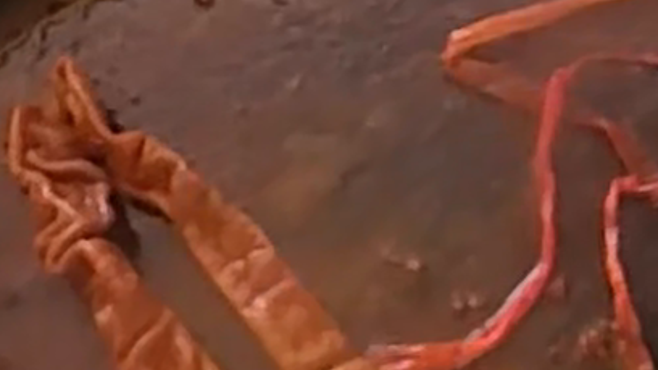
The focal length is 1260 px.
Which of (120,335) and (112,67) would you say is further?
(112,67)

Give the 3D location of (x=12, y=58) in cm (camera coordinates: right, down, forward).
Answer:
(-11.8, -4.7, 48.0)

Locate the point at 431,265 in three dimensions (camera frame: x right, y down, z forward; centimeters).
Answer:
(3.5, 2.7, 42.7)

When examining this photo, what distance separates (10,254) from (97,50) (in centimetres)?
8.1

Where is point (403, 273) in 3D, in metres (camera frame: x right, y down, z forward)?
(0.025, 0.030, 0.427)

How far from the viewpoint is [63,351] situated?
435mm

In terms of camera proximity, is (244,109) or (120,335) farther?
(244,109)

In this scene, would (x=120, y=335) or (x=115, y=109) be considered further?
(x=115, y=109)

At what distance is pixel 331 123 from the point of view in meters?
0.454

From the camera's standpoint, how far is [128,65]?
0.467 meters

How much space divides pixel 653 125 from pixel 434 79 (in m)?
0.079

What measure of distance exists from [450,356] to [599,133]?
0.093 m

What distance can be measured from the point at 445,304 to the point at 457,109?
0.071 meters

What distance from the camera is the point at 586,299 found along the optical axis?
415 millimetres

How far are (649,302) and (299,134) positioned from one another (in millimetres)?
136

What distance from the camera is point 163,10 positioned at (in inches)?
18.90

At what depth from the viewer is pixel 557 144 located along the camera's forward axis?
16.92 inches

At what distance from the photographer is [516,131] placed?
436 millimetres

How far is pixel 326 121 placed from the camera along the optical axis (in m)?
0.454

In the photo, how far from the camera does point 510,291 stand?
416 millimetres

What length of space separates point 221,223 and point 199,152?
0.124 feet
